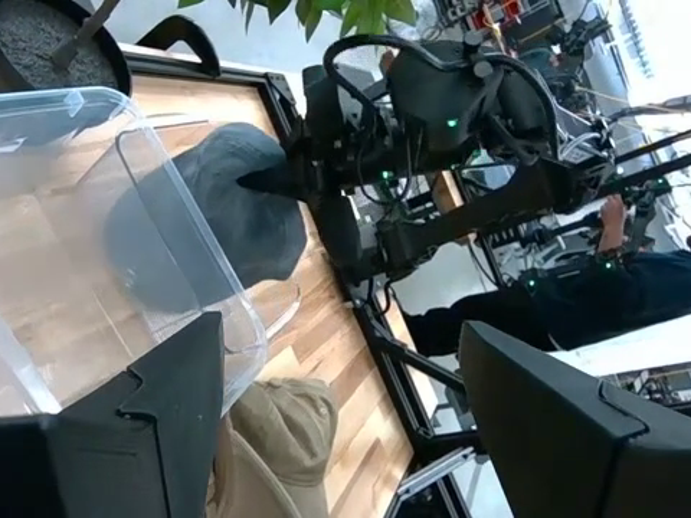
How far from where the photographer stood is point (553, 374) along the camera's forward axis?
0.082 m

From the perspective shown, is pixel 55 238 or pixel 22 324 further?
pixel 55 238

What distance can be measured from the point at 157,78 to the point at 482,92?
46.5cm

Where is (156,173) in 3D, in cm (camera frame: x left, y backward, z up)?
(16.1, -38.9, 7.3)

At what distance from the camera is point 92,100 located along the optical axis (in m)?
0.335

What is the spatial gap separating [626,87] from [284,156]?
4285 mm

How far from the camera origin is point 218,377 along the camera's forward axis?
90 mm

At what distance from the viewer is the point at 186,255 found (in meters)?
0.403

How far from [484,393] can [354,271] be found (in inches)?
29.12

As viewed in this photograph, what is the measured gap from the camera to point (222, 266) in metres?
0.397

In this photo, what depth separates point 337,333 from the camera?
790 millimetres

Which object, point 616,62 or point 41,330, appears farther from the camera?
point 616,62

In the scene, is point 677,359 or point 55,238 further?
point 677,359

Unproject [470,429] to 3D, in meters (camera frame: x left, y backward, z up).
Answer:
(-0.228, -0.865, -0.315)

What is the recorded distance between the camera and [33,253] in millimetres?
405

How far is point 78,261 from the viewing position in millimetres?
438

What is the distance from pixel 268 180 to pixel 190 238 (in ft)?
0.297
